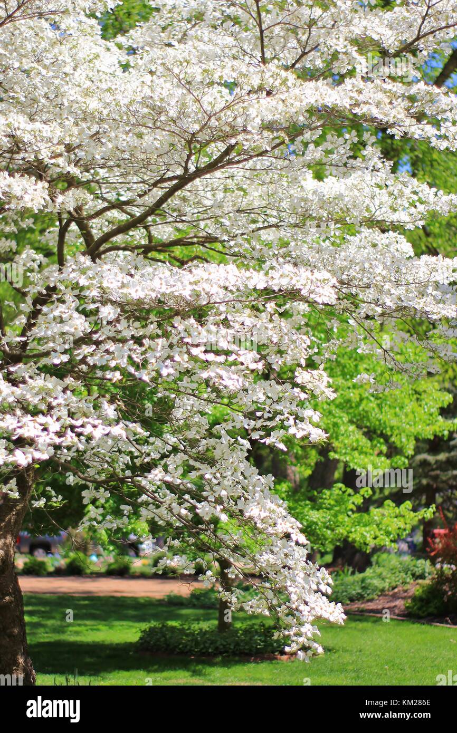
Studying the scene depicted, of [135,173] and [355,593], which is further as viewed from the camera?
[355,593]

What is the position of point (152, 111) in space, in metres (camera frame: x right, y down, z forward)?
(-0.58, -1.95, 5.48)

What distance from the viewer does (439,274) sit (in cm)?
603

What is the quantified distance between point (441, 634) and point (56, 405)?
9.74 metres

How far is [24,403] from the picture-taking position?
4.96 metres

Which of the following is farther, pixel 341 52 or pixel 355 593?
pixel 355 593

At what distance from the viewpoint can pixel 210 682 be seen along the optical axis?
9.03m

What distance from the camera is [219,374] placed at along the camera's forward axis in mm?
4633

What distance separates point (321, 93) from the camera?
521 cm

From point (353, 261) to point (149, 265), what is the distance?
171cm

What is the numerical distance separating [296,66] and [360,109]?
96 cm

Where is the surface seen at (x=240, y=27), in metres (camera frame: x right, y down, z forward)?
(0.14, -4.10, 8.66)

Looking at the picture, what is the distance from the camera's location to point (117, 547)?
1091 cm

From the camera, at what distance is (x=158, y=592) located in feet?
70.9

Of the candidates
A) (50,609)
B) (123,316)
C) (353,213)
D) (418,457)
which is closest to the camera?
(123,316)

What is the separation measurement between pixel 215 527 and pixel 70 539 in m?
1.23

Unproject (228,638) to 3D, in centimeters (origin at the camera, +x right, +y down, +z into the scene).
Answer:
(0, 433, 1140)

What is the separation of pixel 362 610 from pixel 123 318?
12929 millimetres

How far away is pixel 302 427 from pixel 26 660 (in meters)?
3.58

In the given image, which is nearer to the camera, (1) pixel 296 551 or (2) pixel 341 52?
(1) pixel 296 551

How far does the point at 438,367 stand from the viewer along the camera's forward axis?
246 inches

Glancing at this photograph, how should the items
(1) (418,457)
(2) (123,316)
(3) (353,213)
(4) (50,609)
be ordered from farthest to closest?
1. (1) (418,457)
2. (4) (50,609)
3. (3) (353,213)
4. (2) (123,316)

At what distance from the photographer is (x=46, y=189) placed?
5.12m
